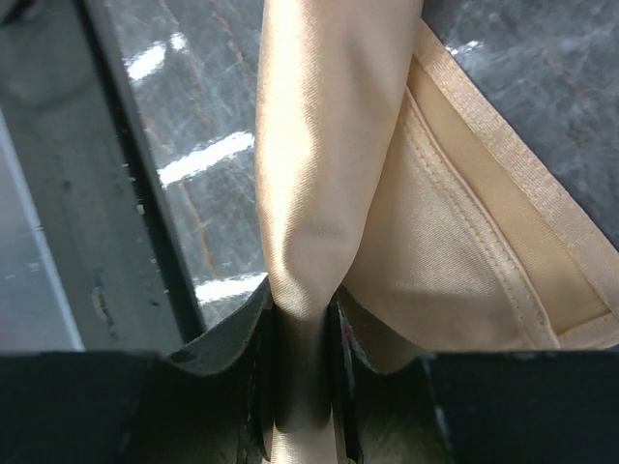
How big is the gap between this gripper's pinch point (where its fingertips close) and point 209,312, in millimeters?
73

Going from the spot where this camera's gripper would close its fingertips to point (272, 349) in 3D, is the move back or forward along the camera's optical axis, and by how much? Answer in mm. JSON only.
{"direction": "back", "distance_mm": 30}

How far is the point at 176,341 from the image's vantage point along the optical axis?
219 mm

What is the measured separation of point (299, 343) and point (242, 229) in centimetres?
7.6

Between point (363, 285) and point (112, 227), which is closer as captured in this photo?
point (363, 285)

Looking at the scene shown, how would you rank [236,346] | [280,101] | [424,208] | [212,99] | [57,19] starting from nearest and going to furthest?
[236,346], [280,101], [424,208], [212,99], [57,19]

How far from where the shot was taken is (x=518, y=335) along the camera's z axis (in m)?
0.121

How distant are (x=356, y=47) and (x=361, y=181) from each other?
36mm

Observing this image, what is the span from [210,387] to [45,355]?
0.020 meters

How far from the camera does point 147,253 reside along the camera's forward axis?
214mm

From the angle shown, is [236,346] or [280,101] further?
[280,101]

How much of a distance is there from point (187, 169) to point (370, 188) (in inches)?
4.07

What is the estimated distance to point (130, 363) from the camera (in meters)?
0.035

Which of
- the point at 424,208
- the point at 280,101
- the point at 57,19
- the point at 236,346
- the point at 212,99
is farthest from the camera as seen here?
the point at 57,19

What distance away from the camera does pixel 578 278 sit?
109 millimetres

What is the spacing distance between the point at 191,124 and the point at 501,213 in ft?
0.446

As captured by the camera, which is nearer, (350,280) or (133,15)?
(350,280)

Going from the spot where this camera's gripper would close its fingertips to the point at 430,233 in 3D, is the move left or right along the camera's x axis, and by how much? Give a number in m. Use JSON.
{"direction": "right", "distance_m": 0.044}

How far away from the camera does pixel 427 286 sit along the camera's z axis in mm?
133

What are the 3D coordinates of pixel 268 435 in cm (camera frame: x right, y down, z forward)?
(-1.2, 5.9, 11.0)

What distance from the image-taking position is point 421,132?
122mm

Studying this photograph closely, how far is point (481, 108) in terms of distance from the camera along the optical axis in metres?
0.112

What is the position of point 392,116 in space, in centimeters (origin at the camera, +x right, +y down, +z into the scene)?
(2.6, -3.6, 11.5)

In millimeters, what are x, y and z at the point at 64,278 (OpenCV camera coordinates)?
(-172, 32, 265)

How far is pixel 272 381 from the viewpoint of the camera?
0.390 ft

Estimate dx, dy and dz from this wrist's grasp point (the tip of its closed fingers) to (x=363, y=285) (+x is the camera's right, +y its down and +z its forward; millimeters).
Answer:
(23, -1, -5)

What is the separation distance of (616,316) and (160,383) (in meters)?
0.123
